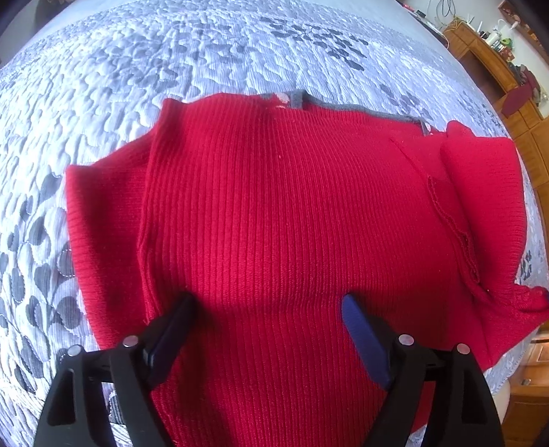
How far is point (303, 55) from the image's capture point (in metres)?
0.220

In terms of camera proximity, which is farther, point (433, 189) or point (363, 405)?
point (433, 189)

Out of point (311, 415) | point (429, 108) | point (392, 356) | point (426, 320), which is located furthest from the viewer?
point (429, 108)

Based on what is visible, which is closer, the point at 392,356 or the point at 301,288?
the point at 392,356

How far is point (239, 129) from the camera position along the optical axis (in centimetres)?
13.0

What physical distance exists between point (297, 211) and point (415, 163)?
126 millimetres

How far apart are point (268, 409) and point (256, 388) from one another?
1.6 cm

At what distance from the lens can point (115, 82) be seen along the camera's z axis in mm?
147

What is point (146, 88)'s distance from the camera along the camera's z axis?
15.3cm

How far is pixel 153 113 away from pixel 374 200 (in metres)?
0.175

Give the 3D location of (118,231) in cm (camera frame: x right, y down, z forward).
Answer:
(-8.6, 0.3, 10.1)

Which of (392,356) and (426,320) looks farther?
(426,320)

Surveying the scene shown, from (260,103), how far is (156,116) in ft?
0.272

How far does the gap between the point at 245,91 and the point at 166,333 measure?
0.192 meters

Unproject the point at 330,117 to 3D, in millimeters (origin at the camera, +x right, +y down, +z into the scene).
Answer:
(51, -96, 182)

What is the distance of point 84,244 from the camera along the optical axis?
0.088 meters

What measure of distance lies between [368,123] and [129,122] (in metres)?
0.213

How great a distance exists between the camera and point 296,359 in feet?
0.316

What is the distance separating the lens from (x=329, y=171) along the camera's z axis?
0.430 feet

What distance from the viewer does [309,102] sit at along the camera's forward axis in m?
0.178

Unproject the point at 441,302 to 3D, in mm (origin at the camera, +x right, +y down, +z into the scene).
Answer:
(123, 55, 121)

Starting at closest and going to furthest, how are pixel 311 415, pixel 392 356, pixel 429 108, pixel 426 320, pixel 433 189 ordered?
pixel 392 356
pixel 311 415
pixel 426 320
pixel 433 189
pixel 429 108

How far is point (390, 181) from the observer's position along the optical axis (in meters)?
0.142
